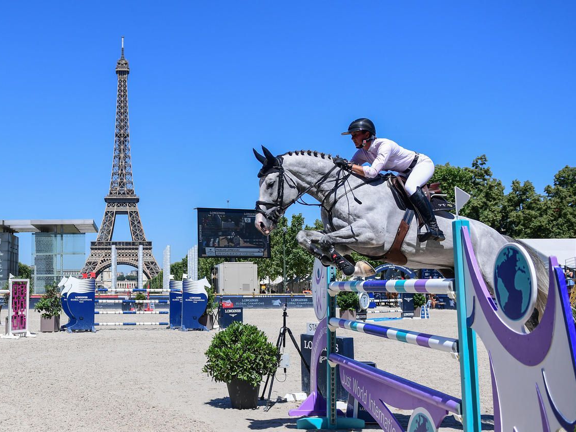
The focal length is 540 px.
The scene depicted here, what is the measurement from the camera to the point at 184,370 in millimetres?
8946

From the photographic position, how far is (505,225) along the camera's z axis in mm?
40940

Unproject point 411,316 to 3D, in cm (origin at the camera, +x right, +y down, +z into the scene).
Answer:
(479, 391, 2113)

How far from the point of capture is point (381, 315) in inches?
934

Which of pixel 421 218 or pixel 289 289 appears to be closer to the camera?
pixel 421 218

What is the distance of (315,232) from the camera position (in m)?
4.35

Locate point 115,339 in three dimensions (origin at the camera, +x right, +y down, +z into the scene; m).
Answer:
(-4.58, 3.27, 14.28)

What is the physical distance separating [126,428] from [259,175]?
262cm

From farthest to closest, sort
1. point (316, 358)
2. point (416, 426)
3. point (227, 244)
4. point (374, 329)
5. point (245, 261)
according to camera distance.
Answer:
point (245, 261) > point (227, 244) > point (316, 358) > point (374, 329) > point (416, 426)

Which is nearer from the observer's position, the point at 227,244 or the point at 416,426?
the point at 416,426

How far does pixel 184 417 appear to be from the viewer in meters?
5.56

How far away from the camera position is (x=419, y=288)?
127 inches

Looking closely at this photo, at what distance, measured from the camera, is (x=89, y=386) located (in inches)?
283

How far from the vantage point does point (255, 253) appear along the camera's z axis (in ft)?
101

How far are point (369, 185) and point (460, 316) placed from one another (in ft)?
6.36

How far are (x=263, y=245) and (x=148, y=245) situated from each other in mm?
29358

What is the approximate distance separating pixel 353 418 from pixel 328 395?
1.46ft

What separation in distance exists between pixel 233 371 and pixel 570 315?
476 cm

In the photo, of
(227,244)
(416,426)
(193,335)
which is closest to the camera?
(416,426)

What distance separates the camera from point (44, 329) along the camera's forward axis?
53.1 ft

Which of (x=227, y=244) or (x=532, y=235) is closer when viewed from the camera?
(x=227, y=244)

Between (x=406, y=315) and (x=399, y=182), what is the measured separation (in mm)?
17524

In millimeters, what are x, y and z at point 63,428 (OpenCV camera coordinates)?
(-2051, 1946, 4926)
